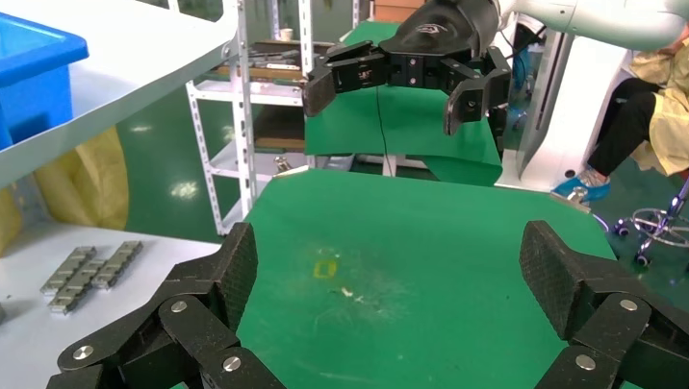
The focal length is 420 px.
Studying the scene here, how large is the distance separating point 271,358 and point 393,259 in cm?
23.4

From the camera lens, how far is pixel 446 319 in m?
0.532

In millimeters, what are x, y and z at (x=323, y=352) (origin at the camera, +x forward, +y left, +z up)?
(484, 24, -186)

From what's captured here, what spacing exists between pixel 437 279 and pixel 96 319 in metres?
0.526

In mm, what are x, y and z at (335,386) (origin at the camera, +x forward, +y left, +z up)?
(448, 10, -209)

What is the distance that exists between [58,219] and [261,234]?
19.81 inches

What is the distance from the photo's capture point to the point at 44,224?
855mm

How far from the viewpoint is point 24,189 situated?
0.816 metres

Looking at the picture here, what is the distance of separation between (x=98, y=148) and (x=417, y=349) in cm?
69.0

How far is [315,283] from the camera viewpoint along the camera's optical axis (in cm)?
57.8

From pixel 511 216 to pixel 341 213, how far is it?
30.3cm

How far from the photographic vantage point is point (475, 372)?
0.466m

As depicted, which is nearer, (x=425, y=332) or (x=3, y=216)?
(x=425, y=332)

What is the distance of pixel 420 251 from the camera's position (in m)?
0.645

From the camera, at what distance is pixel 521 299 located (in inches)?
22.20

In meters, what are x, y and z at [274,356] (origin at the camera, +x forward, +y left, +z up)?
(0.477, 0.080, -0.187)

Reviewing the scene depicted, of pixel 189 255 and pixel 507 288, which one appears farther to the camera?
pixel 189 255

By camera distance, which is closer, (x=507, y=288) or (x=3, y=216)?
(x=507, y=288)

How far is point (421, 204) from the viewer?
29.81 inches

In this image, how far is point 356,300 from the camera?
55.5 cm

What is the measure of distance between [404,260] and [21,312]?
1.974ft
